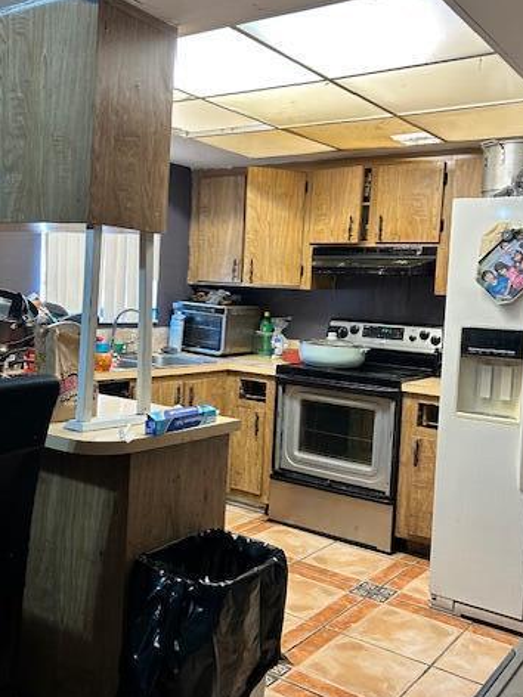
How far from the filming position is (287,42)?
2.44m

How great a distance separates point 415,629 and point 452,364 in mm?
1111

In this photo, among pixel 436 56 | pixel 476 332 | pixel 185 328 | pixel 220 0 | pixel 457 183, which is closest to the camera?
pixel 220 0

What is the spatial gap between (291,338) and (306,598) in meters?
2.14

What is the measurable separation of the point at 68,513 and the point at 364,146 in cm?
280

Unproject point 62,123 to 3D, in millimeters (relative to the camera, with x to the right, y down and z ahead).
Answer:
(-573, -649, 2035)

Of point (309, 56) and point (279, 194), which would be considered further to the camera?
point (279, 194)

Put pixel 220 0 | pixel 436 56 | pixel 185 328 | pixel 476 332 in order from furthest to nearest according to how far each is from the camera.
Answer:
1. pixel 185 328
2. pixel 476 332
3. pixel 436 56
4. pixel 220 0

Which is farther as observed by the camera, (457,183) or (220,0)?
(457,183)

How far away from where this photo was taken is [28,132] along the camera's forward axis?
6.92 ft

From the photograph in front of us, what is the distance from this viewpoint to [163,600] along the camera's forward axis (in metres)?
1.86

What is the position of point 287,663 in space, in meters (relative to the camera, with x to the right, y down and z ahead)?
(0.09, 1.15, 2.60)

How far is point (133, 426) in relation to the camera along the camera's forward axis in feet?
6.88

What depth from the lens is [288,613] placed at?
3.02m

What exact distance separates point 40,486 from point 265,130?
7.69 ft

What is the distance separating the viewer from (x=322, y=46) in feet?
8.10

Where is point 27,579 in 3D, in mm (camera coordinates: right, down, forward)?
(-727, 718, 2187)

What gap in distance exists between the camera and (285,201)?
14.7ft

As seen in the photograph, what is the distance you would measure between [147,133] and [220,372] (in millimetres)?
2315

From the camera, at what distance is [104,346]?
13.6ft

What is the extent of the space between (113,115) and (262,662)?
1595mm

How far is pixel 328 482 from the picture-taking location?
13.0 ft
